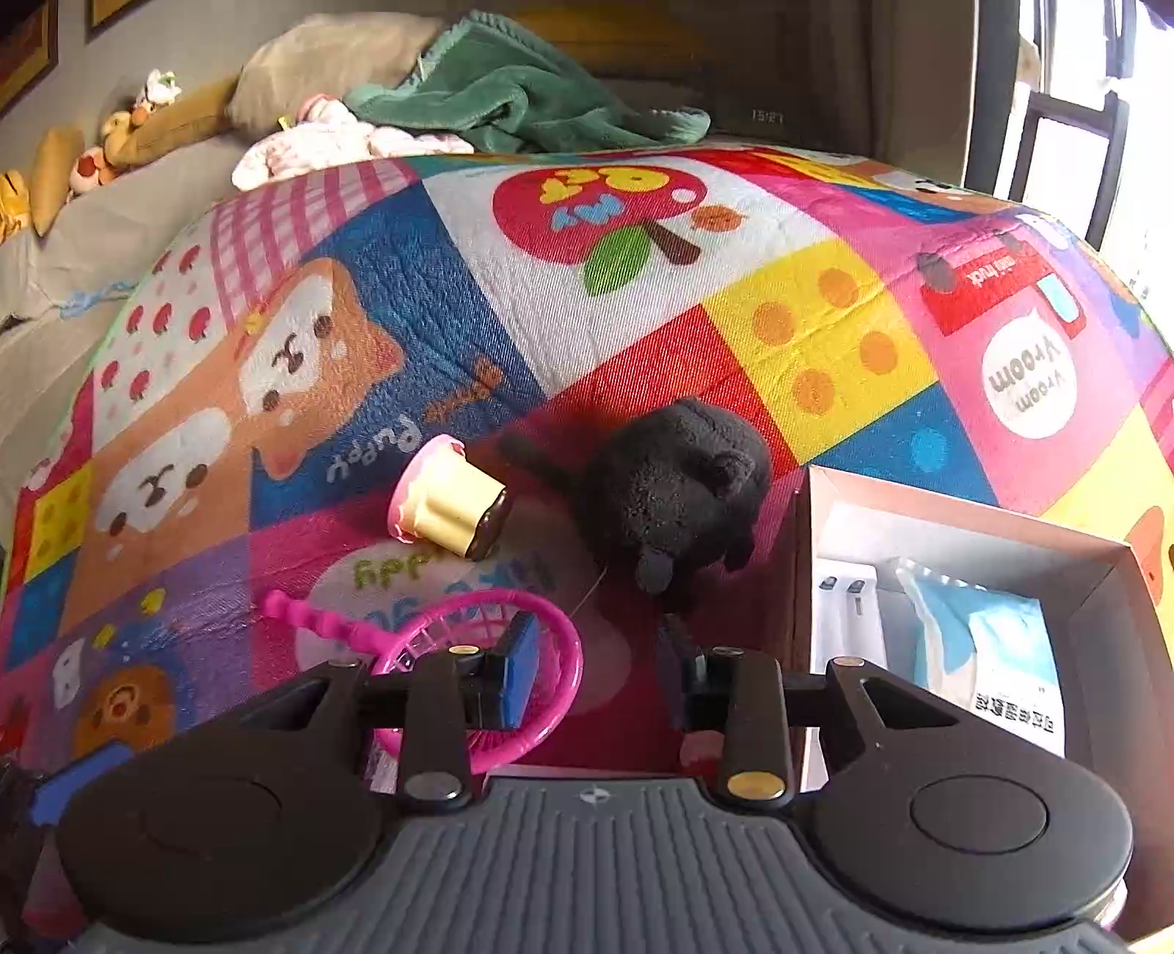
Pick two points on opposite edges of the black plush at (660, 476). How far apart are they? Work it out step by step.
Real size ≈ 8.2 cm
Edges: (585, 539), (735, 414)
Size in pixels = √((735 - 585)² + (539 - 414)²) = 195 px
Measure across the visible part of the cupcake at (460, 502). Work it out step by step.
Real size ≈ 4.9 cm
Edges: (401, 478), (501, 519)
Size in pixels = √((501 - 401)² + (519 - 478)²) = 108 px
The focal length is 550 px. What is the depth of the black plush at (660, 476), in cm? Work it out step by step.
Distance from the camera = focal length · real size / size in pixels = 550 · 8.2 / 195 = 23.1 cm
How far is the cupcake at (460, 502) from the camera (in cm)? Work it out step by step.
Distance from the camera = focal length · real size / size in pixels = 550 · 4.9 / 108 = 25.0 cm
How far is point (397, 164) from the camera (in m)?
0.38
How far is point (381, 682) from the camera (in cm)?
8.7
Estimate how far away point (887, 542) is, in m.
0.22
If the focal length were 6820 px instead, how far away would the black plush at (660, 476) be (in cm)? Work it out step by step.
Distance from the camera = focal length · real size / size in pixels = 6820 · 8.2 / 195 = 286.8 cm
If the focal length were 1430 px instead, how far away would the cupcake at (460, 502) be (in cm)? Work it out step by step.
Distance from the camera = focal length · real size / size in pixels = 1430 · 4.9 / 108 = 64.9 cm
